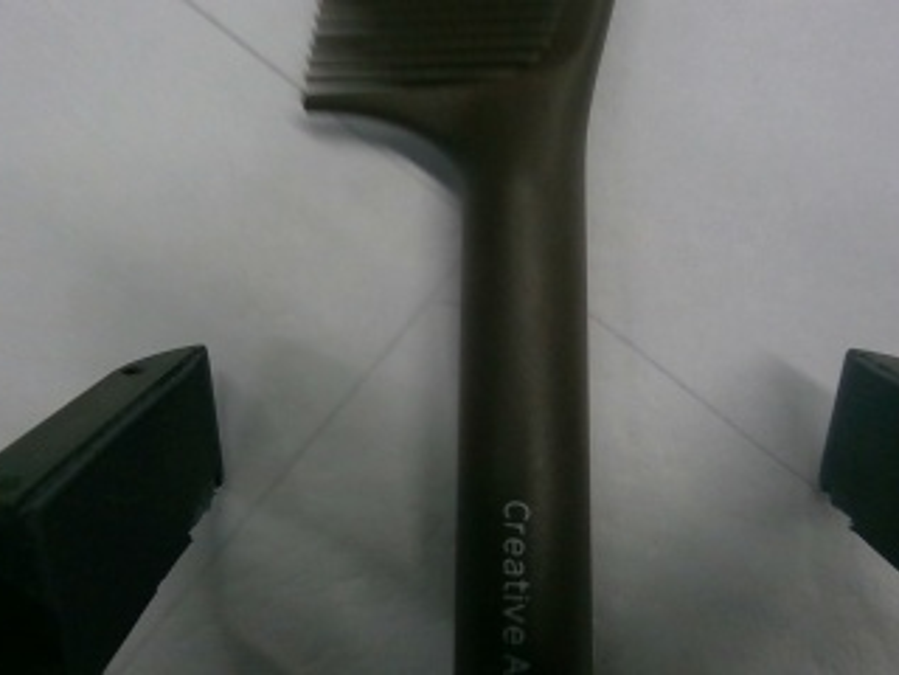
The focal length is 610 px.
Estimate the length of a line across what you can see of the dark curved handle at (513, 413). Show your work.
Actual span: about 1.7 cm
Opposite edges: (462, 413), (585, 413)
Span in pixels = 585 - 462 = 123 px
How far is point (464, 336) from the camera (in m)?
0.089
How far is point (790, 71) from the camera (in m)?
0.106
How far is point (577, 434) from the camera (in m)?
0.081
